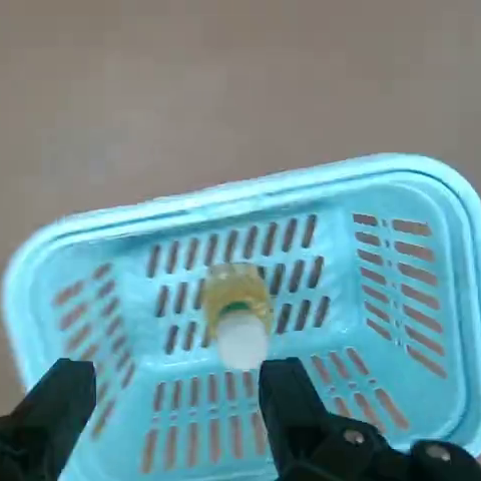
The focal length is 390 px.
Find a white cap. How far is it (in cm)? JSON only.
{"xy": [243, 338], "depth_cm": 28.0}
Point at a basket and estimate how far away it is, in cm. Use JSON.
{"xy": [369, 248], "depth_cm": 38.0}
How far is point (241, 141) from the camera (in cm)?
41.4
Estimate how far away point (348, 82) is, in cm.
40.4
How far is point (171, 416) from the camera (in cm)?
37.3
